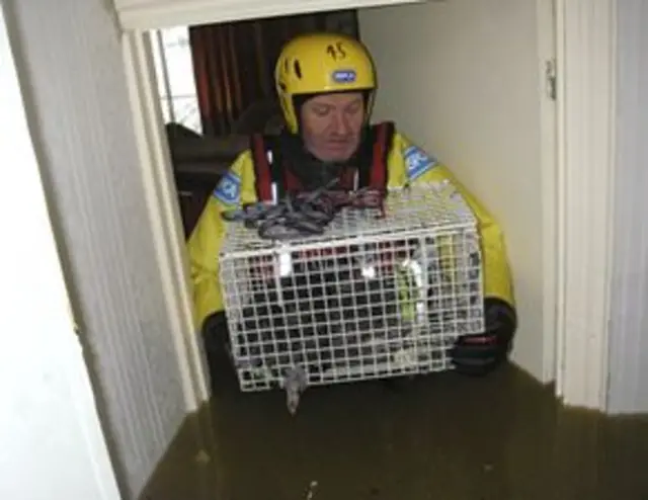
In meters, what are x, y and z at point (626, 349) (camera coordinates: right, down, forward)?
(0.63, 0.21, 1.44)

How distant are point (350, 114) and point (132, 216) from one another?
67 centimetres

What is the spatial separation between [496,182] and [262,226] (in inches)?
23.8

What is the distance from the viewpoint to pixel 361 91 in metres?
1.79

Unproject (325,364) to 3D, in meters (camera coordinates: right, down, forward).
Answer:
(0.00, 0.27, 1.62)

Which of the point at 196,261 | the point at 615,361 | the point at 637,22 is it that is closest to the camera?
the point at 637,22

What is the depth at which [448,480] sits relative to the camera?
1362mm

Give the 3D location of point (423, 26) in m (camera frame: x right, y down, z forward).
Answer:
(0.28, -0.63, 1.93)

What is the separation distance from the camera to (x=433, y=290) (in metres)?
1.60

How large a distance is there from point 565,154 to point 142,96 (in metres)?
0.89

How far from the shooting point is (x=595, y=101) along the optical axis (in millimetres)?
1311

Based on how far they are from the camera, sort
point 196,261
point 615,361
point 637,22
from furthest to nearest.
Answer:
point 196,261 > point 615,361 > point 637,22

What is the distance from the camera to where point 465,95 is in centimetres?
178

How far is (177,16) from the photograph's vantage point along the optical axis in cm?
140

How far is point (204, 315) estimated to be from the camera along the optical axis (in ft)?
5.64

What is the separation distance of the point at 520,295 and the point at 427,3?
2.72 ft

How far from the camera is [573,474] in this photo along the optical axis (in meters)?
1.35

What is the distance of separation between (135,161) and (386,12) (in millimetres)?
1112

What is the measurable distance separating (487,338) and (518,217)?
301 mm

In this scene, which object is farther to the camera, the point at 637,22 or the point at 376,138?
the point at 376,138

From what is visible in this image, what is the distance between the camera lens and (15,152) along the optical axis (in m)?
0.65

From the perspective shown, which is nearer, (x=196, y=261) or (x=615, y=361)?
(x=615, y=361)
